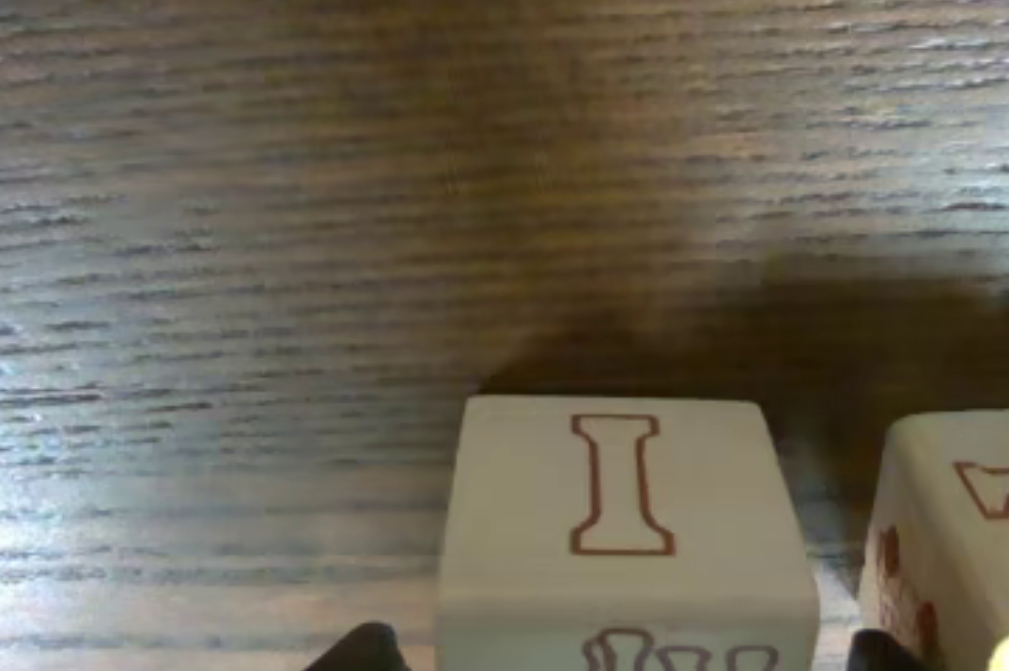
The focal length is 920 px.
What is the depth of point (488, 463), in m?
0.08
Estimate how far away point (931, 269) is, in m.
0.09
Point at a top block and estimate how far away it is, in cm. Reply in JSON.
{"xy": [629, 599], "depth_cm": 7.2}
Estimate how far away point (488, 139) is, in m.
0.08
